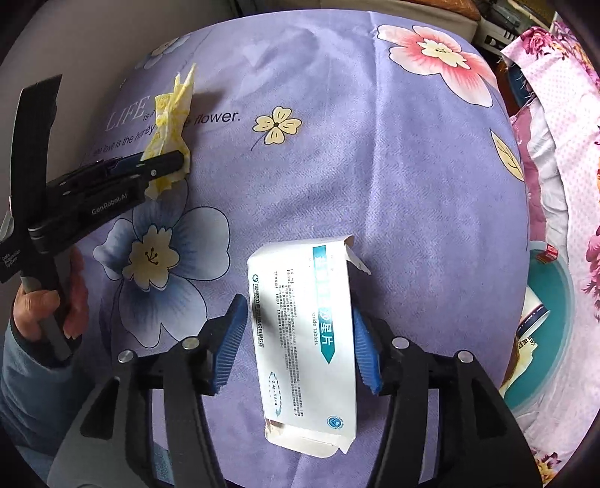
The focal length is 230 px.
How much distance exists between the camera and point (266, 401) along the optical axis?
0.117m

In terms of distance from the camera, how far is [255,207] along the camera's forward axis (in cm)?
16.9

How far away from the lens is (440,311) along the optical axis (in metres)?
0.133

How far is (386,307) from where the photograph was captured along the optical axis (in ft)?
0.462

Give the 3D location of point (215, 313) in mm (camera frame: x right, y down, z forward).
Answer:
(-61, 54, 162)

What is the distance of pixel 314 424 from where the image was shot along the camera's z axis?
10.0 cm

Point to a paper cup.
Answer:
(532, 312)

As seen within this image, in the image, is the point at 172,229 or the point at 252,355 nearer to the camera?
the point at 252,355

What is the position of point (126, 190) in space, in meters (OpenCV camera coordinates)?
(-0.121, -0.037, 0.129)

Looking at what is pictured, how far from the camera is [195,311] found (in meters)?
0.165

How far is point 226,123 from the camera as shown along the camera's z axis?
0.187 m

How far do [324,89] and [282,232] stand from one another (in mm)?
134

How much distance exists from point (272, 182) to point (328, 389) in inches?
5.62

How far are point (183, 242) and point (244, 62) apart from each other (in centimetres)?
20.8

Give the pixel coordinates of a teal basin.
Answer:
[555,300]

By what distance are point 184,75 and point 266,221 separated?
244 mm

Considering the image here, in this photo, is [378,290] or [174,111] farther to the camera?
[174,111]

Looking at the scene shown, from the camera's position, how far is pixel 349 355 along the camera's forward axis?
3.87 inches

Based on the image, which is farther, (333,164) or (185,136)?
(185,136)

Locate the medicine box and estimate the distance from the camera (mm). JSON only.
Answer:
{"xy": [304, 338], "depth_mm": 110}
